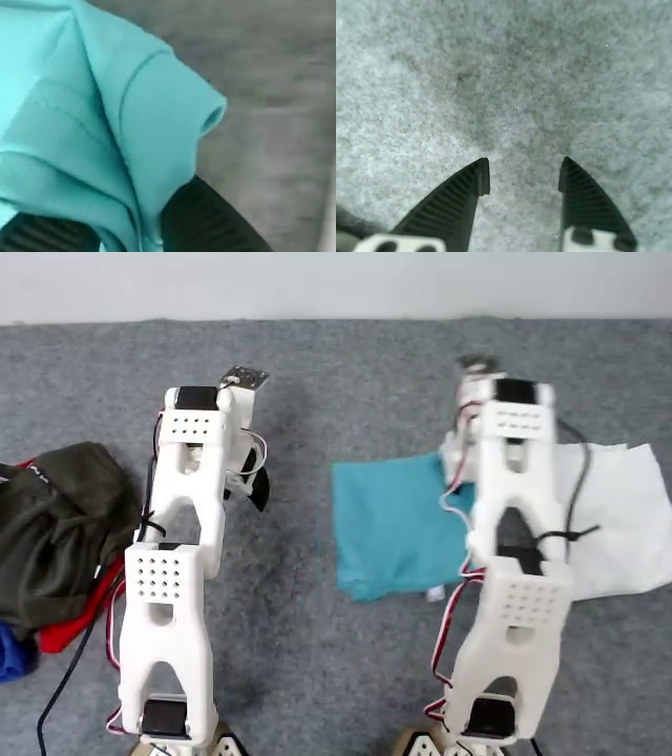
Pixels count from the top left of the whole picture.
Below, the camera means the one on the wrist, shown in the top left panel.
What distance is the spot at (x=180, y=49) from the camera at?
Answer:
approx. 14.7 cm
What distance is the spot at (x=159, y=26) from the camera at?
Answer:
approx. 14.2 cm
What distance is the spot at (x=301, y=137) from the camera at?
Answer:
approx. 16.5 cm
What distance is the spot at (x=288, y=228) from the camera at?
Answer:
approx. 18.8 cm
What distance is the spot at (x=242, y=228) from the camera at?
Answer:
approx. 9.7 cm
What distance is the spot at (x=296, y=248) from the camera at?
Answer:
approx. 19.4 cm
